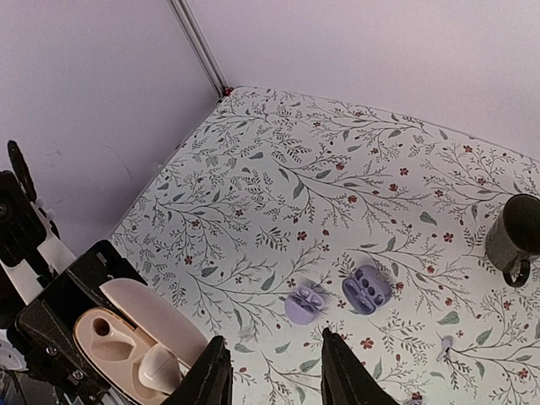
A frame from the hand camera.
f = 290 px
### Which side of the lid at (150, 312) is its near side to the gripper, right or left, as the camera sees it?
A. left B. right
B

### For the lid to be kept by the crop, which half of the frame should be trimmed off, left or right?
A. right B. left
A

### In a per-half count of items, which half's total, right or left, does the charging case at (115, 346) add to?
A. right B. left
B

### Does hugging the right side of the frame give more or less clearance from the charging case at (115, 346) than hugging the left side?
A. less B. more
B

